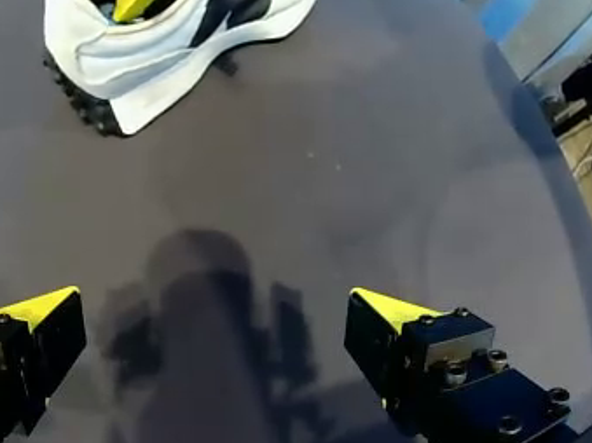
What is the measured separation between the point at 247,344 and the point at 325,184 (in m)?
0.12

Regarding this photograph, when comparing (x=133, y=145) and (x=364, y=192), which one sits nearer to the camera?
(x=133, y=145)

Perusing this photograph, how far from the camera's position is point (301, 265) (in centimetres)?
25.2

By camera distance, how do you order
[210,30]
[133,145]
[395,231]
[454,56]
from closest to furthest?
1. [210,30]
2. [133,145]
3. [395,231]
4. [454,56]

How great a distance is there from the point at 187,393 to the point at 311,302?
10.1 cm

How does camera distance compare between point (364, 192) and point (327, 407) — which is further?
point (364, 192)

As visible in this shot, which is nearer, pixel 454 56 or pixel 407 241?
pixel 407 241

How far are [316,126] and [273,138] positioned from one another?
3.7 centimetres

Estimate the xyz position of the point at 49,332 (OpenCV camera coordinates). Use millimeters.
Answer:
(-66, 35, 84)

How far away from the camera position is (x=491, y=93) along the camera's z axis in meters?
0.34

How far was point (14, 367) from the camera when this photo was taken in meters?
0.06

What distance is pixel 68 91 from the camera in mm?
230

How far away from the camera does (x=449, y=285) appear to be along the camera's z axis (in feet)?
0.90

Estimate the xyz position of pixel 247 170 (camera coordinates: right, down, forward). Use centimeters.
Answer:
(-3.4, -3.6, 25.8)

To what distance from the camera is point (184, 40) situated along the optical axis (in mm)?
203

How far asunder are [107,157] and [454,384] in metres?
0.25

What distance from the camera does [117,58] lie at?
18.3 centimetres

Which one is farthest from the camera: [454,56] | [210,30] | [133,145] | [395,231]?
[454,56]

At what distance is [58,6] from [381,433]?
1.157ft

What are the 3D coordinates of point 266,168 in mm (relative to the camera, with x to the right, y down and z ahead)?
(-21, -38, 261)

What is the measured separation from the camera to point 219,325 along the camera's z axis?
0.23m

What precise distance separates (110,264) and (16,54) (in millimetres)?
214

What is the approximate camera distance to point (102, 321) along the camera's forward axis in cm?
21.3
